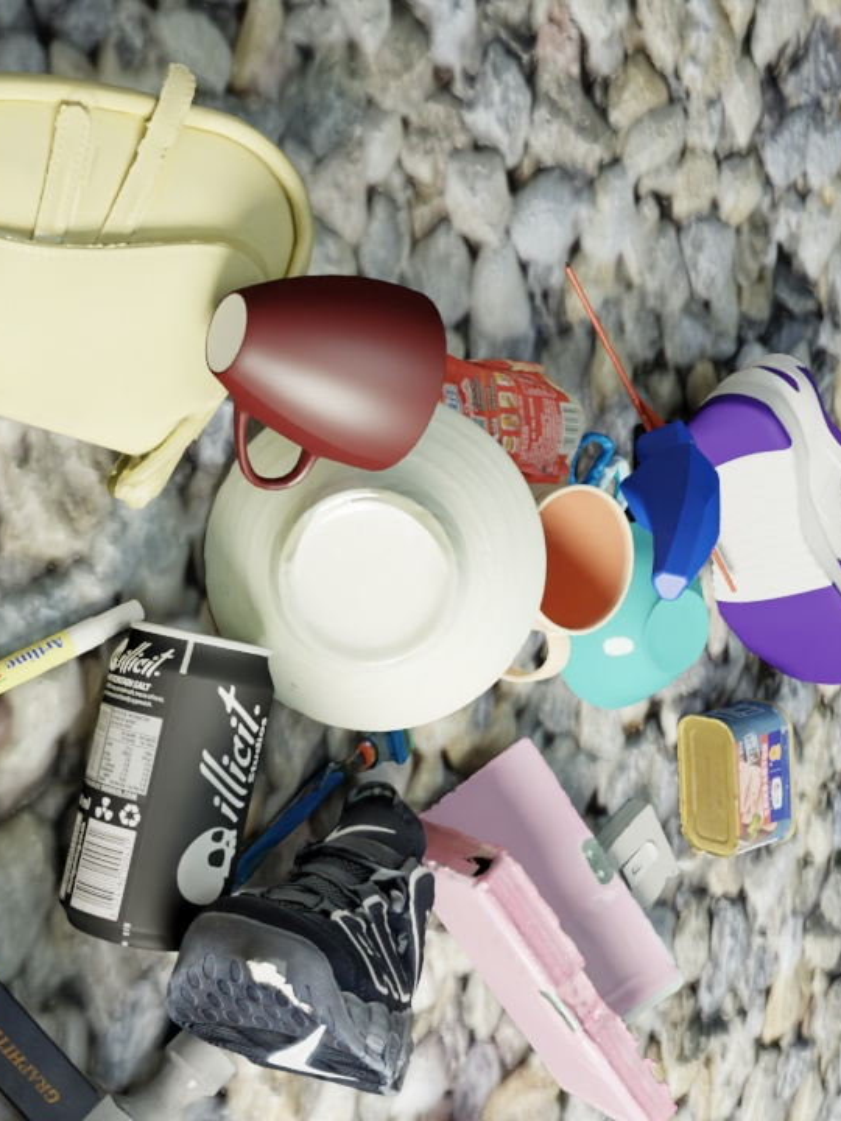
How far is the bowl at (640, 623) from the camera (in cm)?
89.3
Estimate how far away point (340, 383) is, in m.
0.606
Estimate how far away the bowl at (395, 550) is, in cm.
70.7
